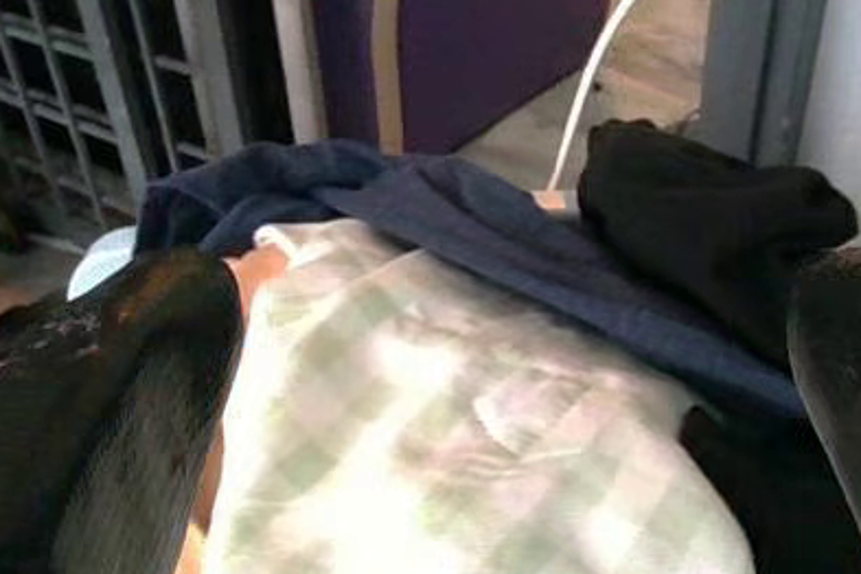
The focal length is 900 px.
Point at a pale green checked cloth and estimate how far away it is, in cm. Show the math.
Position in the image: (478, 561)
Endpoints: (220, 495), (715, 495)
Size in the image = 715 - 220 = 495 px
True size ≈ 11.7 cm
Depth = focal length · true size / size in the image = 900 · 11.7 / 495 = 21.3 cm
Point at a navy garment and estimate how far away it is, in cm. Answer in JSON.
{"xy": [439, 204], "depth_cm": 31.7}
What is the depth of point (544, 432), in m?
0.22
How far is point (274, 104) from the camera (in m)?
1.24
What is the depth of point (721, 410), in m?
0.25
